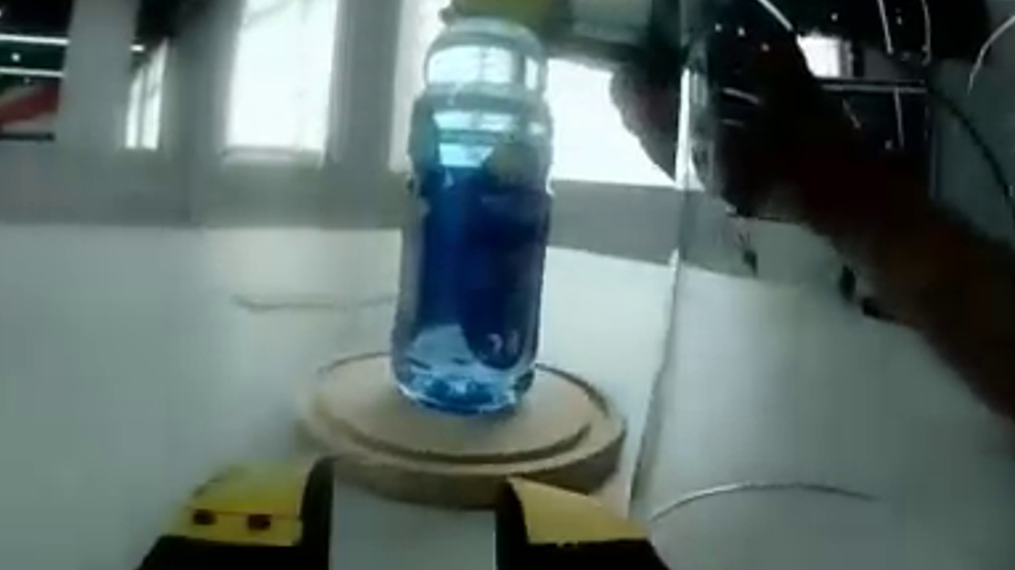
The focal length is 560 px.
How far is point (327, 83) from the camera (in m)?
2.964
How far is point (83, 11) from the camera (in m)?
4.131
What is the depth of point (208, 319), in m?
0.450
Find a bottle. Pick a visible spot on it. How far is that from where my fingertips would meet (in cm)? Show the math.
Where the fingertips would meet: at (422, 443), depth ≈ 12.4 cm
Bottle: at (480, 136), depth ≈ 23.7 cm
Ahead = object depth - fingertip depth = 23.7 - 12.4 = 11.3 cm
Right of the fingertips ≈ 2.3 cm
Down from the fingertips ≈ -8.9 cm
Total distance = √(ahead² + right² + down²) = √(11.3² + 2.3² + (-8.9)²) = 14.6 cm
